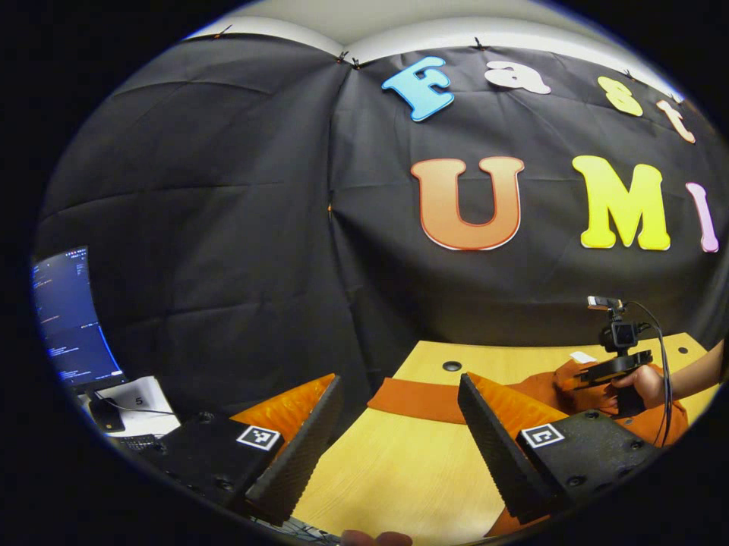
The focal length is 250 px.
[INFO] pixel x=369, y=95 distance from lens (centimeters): 67
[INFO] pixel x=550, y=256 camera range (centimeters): 50
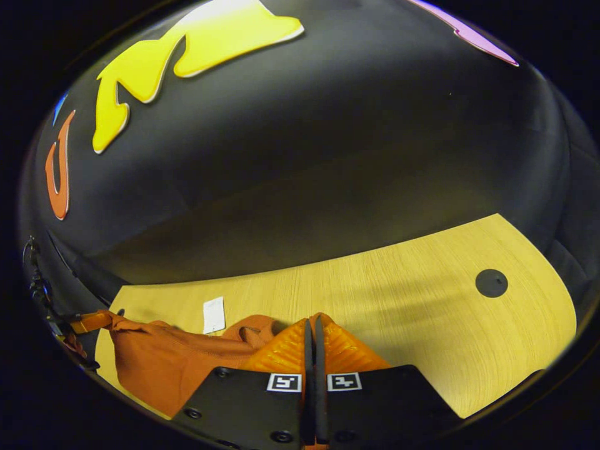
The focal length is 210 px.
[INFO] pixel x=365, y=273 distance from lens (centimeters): 29
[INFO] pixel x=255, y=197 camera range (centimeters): 24
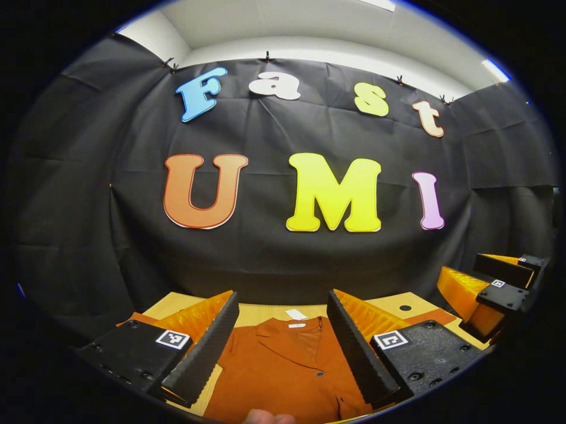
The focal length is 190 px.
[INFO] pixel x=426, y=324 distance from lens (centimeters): 6
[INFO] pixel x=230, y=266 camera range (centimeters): 61
